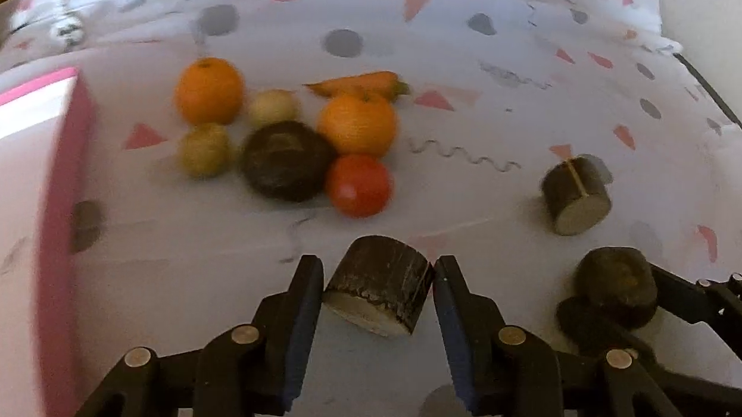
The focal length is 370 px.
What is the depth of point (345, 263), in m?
0.114
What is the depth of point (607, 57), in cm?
34.3
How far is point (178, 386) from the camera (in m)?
0.062
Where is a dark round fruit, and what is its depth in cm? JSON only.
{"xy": [283, 157], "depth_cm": 15.8}
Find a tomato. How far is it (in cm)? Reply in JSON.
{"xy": [358, 185], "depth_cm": 15.6}
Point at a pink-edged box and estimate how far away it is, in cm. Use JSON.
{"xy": [66, 170], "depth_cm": 13.4}
